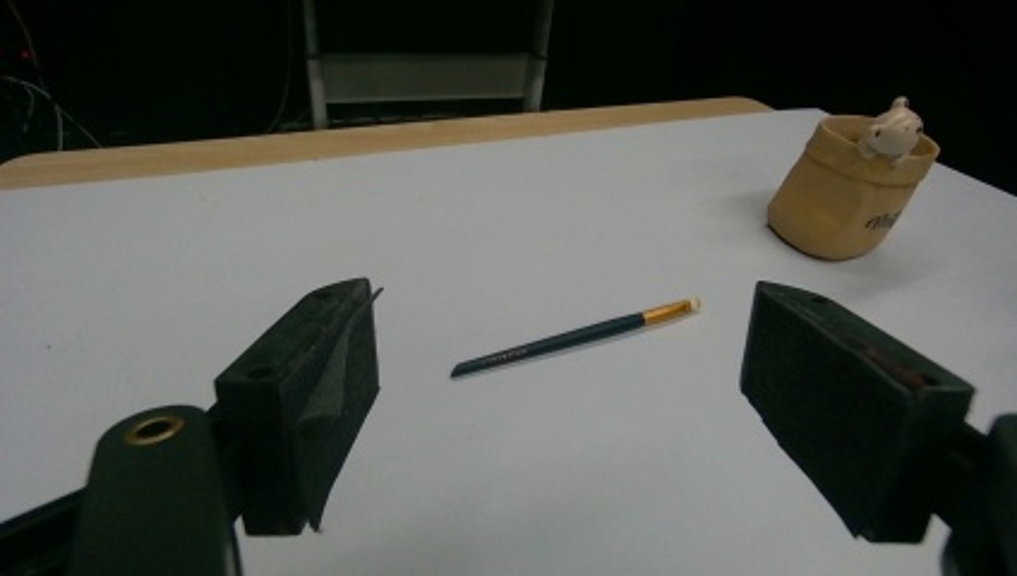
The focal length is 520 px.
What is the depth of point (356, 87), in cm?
160.9
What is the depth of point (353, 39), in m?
1.52
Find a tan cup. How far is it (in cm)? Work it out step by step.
Position in the image: (843, 198)
Endpoints: (802, 155), (898, 215)
Apparent size = √((898 - 802)² + (215 - 155)²) = 113 px
True size ≈ 7.2 cm
Distance from the camera = focal length · true size / apparent size = 520 · 7.2 / 113 = 33.1 cm
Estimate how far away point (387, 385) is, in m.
0.23
